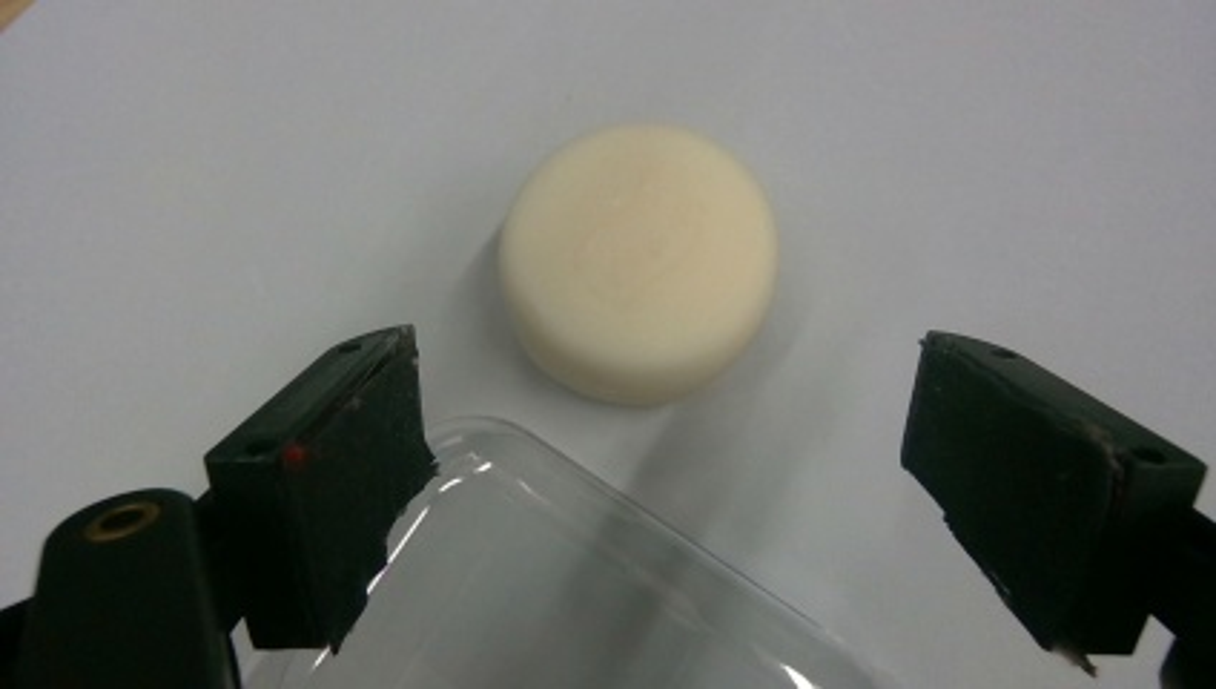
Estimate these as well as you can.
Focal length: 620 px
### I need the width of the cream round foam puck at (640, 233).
6.2 cm

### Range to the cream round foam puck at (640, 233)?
14.0 cm

